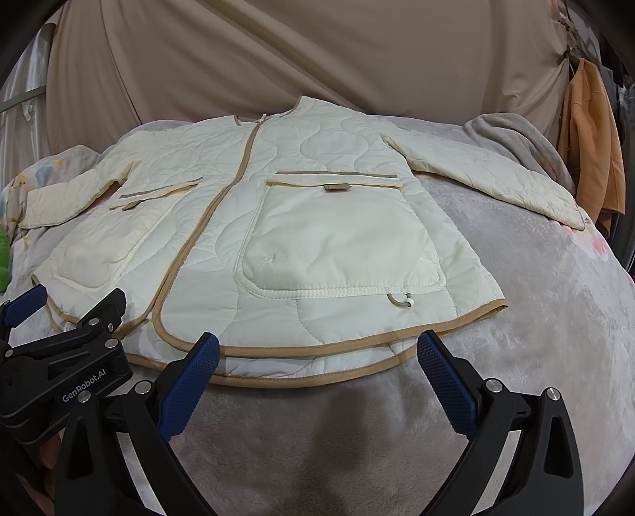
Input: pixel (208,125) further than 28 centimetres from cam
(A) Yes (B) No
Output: (A)
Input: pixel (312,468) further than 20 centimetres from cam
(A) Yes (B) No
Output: (B)
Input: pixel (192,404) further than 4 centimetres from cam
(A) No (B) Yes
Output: (B)
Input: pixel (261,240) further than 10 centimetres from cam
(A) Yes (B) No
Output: (A)
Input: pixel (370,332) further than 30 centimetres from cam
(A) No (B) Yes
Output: (A)
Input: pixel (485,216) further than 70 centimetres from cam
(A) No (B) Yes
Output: (A)
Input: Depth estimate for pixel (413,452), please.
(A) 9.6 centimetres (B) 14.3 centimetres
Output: (A)
